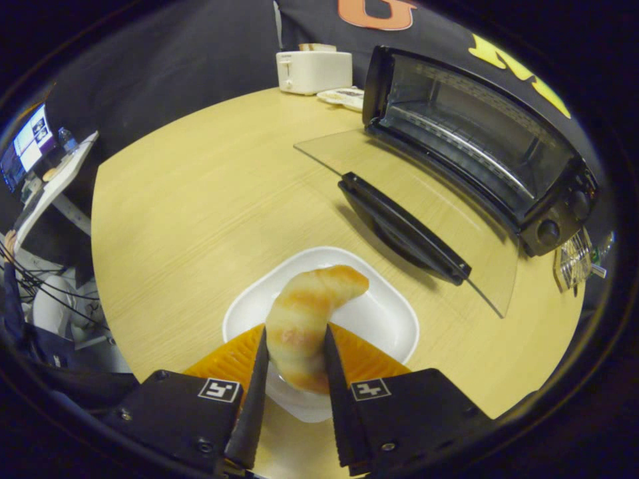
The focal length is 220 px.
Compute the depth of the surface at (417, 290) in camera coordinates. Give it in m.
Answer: The surface at (417, 290) sits about 0.191 m away.
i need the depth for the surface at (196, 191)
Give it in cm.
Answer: It's roughly 24.4 cm from the lens.
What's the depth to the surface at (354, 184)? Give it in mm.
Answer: Looks like 193 mm.
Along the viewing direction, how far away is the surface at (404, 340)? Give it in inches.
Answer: Looks like 6.2 in.
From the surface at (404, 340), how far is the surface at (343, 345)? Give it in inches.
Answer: About 3.3 in, straight-line.
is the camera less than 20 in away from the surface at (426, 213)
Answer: Yes.
